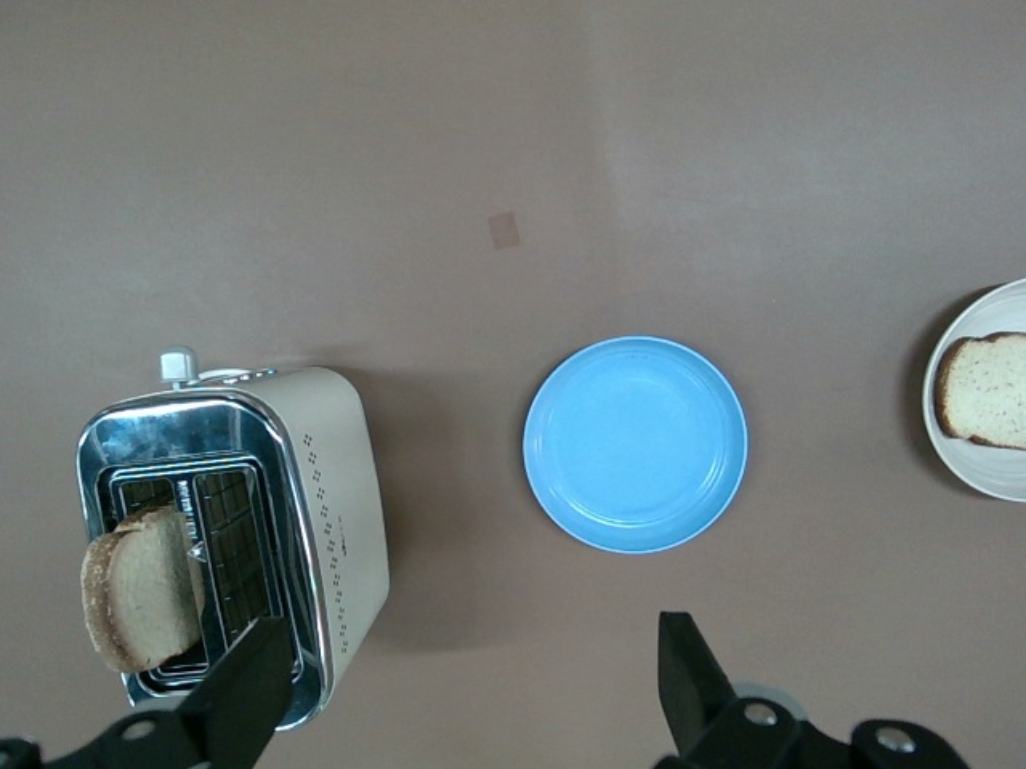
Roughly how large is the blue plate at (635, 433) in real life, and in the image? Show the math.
Actual size ≈ 19.9 cm
Opposite edges: (525, 445), (746, 445)
Size in the image = 746 − 525 = 221 px
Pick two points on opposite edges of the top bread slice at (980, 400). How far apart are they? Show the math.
Actual size ≈ 9.3 cm
Opposite edges: (980, 338), (980, 442)
Size in the image = 442 − 338 = 104 px
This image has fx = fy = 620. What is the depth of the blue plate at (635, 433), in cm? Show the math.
Depth = focal length × actual size ÷ size in the image = 620 × 19.9 ÷ 221 = 55.8 cm
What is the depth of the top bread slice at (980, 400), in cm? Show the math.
Depth = focal length × actual size ÷ size in the image = 620 × 9.3 ÷ 104 = 55.4 cm
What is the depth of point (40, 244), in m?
0.58
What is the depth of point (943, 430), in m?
0.56
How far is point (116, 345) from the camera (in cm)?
58.6
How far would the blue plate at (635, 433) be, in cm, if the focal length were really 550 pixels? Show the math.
Depth = focal length × actual size ÷ size in the image = 550 × 19.9 ÷ 221 = 49.5 cm
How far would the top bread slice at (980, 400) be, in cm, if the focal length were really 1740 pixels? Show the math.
Depth = focal length × actual size ÷ size in the image = 1740 × 9.3 ÷ 104 = 155.6 cm
